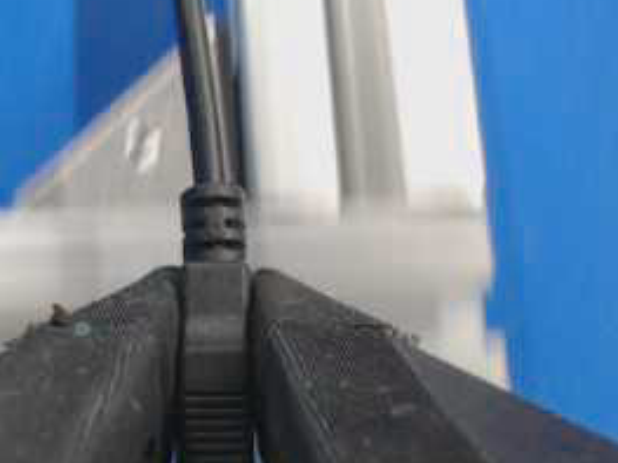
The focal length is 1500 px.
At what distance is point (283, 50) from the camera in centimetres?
20.3

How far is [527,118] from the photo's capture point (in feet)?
0.753

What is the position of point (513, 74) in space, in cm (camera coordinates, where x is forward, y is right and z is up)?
(23.2, 3.1, 2.4)

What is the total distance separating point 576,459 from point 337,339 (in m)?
0.040

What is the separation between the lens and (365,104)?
0.663 feet

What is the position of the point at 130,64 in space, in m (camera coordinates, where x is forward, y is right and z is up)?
(0.225, -0.027, 0.025)

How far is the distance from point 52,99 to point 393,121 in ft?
0.180

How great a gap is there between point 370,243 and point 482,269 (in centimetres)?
1.5

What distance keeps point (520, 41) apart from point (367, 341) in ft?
0.401

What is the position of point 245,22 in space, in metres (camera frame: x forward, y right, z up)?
(0.205, -0.009, 0.029)

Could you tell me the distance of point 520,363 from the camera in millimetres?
215

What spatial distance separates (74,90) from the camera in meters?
0.223

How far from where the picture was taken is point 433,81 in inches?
7.86

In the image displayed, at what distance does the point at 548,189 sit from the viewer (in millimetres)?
225

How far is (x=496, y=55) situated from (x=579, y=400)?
5.5 centimetres

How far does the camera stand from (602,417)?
0.697ft

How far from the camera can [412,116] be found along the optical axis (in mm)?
197
